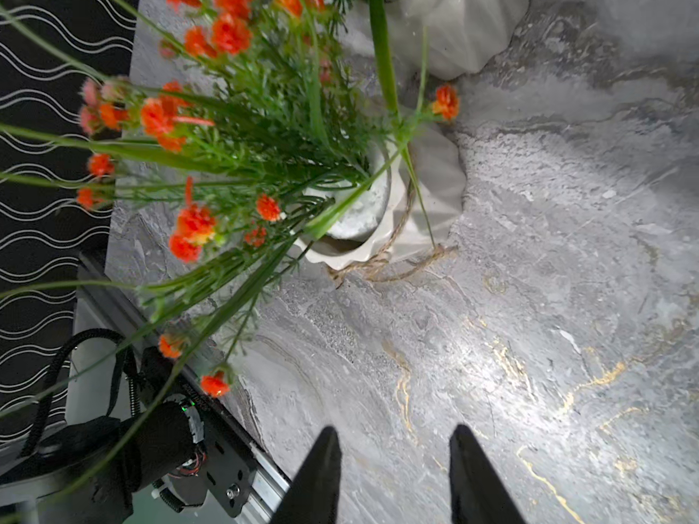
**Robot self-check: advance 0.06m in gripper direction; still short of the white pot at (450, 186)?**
yes

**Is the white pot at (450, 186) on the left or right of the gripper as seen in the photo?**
right

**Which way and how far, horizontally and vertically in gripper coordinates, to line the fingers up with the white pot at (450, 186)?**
0.028m to the right, then 0.025m up

